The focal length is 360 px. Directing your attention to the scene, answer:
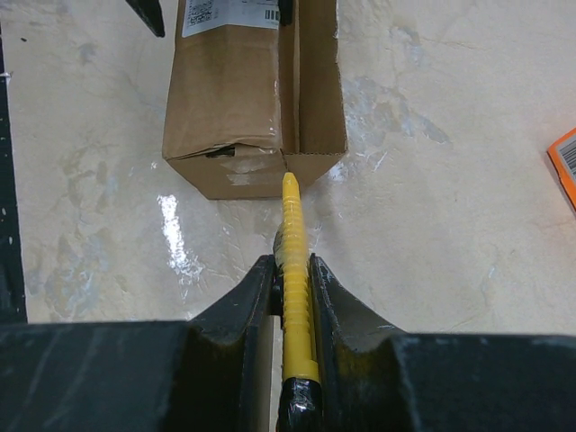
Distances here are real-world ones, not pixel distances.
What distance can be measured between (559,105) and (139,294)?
1.199ft

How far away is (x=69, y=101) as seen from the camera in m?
0.29

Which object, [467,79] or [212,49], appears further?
[467,79]

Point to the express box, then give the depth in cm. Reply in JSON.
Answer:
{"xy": [238, 100], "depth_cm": 19.9}

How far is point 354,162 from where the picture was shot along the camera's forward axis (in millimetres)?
278

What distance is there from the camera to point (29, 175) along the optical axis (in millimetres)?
275

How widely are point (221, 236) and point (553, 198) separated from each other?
0.25 m

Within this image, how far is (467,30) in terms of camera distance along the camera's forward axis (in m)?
0.32

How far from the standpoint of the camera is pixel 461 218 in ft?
0.87

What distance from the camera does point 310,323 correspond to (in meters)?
0.10

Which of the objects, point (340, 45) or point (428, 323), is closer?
point (428, 323)

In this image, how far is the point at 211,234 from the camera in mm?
261

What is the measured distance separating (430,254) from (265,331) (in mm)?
200

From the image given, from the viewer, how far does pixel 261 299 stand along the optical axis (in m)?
0.10

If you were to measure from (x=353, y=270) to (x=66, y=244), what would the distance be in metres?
0.21

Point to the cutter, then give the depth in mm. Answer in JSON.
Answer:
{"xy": [292, 226], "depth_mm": 141}

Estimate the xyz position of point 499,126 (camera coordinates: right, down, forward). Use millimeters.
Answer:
(168, -78, 287)

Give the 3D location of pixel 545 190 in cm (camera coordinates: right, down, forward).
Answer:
(19.4, -2.4, 27.1)

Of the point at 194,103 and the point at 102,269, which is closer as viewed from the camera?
the point at 194,103
